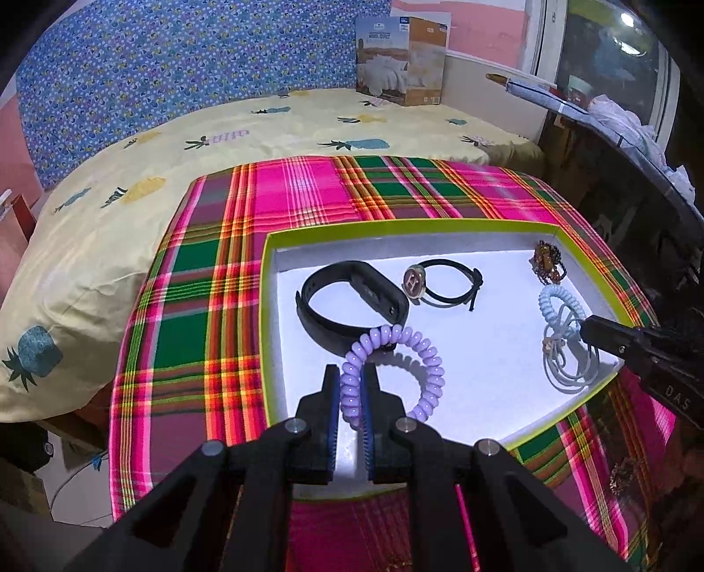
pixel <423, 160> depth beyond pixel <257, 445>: 271 mm.
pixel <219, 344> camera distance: 145 mm.
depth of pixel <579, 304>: 172 mm.
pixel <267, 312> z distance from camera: 134 mm.
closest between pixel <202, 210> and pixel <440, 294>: Pixel <440, 294>.
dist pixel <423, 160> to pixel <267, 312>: 327 mm.
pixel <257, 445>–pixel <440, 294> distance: 149 mm.
